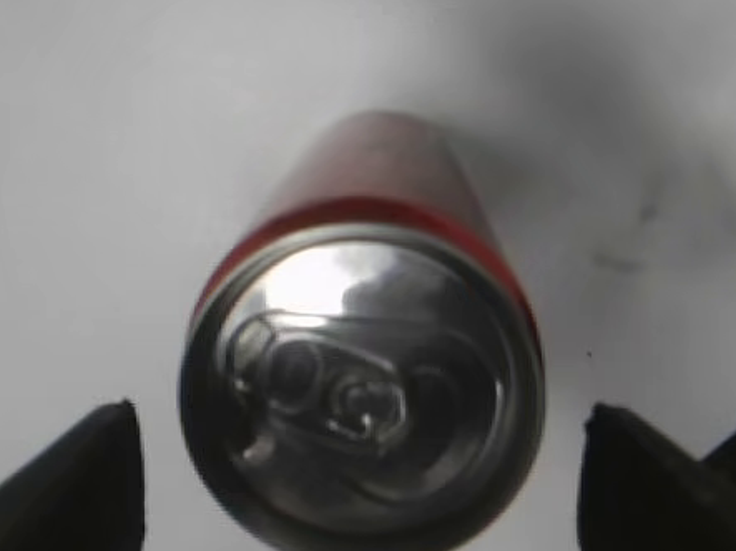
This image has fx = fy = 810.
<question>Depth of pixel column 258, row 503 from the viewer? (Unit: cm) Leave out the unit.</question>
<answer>12.3</answer>
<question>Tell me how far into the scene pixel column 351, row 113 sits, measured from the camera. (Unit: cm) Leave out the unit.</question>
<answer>24.6</answer>
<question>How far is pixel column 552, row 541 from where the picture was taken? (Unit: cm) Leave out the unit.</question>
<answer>28.1</answer>
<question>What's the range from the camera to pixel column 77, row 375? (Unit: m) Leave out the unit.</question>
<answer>0.272</answer>
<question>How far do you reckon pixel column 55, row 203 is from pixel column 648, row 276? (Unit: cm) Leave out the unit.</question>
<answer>18.8</answer>
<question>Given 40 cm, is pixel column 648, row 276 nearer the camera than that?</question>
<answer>yep</answer>
